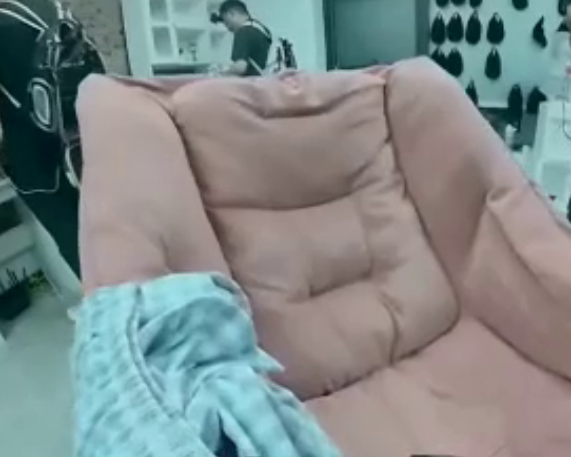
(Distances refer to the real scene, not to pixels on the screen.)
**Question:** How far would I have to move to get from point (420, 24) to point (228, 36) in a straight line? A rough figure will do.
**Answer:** 1.76 m

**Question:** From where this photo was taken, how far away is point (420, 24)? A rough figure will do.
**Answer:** 2.54 m

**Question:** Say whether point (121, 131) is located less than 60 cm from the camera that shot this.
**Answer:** yes

